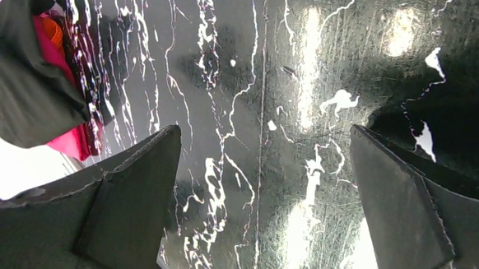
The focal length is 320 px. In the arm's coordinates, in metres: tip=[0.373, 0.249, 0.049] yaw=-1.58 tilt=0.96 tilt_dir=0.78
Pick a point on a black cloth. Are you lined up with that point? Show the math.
Black cloth: pixel (41, 104)
Spot straight below the gripper: (312, 113)
Offset right in the picture ≈ -0.431 m
Offset up in the picture ≈ -0.075 m (measured parallel to the ground, though from here the point appears above the landing spot)
Picture right, in the arm's axes = (cos(yaw), sin(yaw)) = (cos(-1.58), sin(-1.58)) = (-0.009, -1.000)
Picture up, in the arm's axes = (-sin(yaw), cos(yaw)) = (1.000, -0.009)
Move = offset right × picture right + offset up × picture up = -0.431 × (-0.009, -1.000) + (-0.075) × (1.000, -0.009) = (-0.071, 0.432) m
Target = tip + move = (0.373, 0.249) + (-0.071, 0.432) = (0.302, 0.681) m
Length of the move = √((-0.071)² + 0.432²) = 0.438 m
Lined up (within 0.02 m)? 0.438 ≥ 0.02, so no
